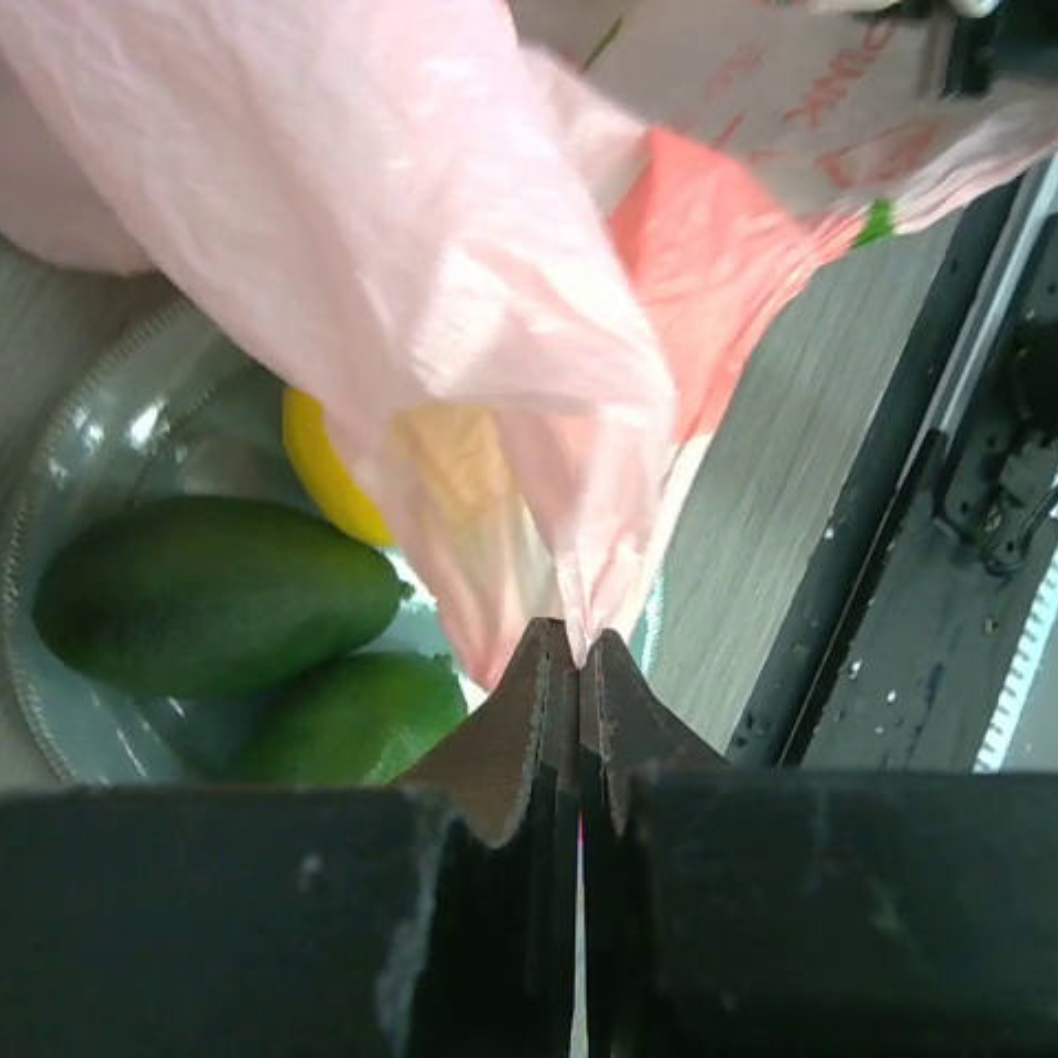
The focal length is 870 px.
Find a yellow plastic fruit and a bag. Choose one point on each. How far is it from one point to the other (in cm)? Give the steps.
Yellow plastic fruit: pixel (344, 505), depth ≈ 24.7 cm
Bag: pixel (472, 320), depth ≈ 13.8 cm
Gap across the image ≈ 5.8 cm
Depth gap = 24.7 - 13.8 = 10.9 cm
Distance = sqrt(gap across the image^2 + depth gap^2) = sqrt(5.8^2 + 10.9^2) = 12.3 cm
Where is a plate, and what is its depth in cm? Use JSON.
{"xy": [175, 413], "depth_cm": 26.8}
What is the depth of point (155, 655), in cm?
22.5
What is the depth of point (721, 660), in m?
0.381
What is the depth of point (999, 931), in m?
0.031
